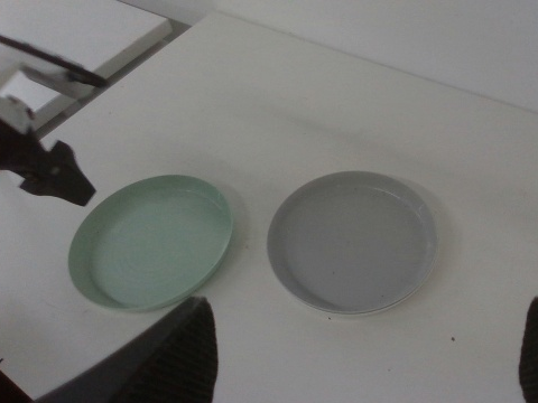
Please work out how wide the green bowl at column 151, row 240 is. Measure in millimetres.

181 mm

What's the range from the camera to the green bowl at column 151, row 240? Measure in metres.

I'd estimate 0.587 m.

